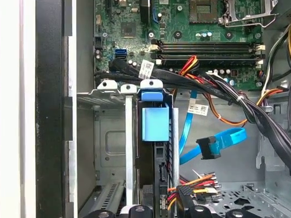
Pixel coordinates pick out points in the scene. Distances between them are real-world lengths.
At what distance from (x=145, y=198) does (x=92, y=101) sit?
0.131 m

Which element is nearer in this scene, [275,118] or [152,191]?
[152,191]

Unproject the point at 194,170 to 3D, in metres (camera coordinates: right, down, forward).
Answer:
(0.073, 0.093, 0.319)

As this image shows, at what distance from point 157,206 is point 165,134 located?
0.178ft

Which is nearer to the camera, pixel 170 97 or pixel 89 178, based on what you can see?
pixel 170 97

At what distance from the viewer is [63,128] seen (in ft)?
0.499

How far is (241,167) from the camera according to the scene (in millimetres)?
320

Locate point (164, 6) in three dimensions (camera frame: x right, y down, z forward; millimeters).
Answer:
(28, -150, 313)

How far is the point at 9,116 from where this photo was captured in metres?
0.324

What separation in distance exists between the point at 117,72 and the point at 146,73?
0.042 m

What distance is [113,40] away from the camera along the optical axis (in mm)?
309

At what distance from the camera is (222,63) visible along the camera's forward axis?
0.293m

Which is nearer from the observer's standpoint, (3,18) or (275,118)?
(275,118)

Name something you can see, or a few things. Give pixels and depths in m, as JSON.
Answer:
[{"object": "disk", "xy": [154, 123], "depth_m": 0.167}]

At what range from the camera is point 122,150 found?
1.043 ft

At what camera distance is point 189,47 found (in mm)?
302

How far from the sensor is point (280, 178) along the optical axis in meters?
0.276

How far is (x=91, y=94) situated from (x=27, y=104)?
204mm
